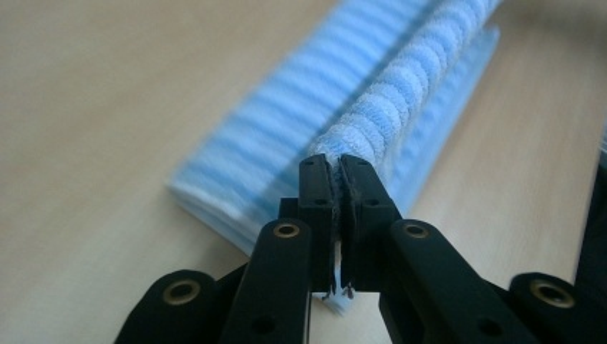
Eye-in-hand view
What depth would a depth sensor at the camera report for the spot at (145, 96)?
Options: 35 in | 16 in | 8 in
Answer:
8 in
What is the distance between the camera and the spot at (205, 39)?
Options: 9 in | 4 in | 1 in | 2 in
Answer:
9 in
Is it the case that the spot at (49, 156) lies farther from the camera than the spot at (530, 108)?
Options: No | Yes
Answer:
No
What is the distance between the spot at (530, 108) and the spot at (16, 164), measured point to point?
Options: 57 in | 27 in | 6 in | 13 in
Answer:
13 in
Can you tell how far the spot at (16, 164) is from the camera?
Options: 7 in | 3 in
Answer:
7 in
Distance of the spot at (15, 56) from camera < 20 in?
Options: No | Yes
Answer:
Yes
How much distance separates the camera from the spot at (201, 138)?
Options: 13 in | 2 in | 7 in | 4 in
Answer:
7 in
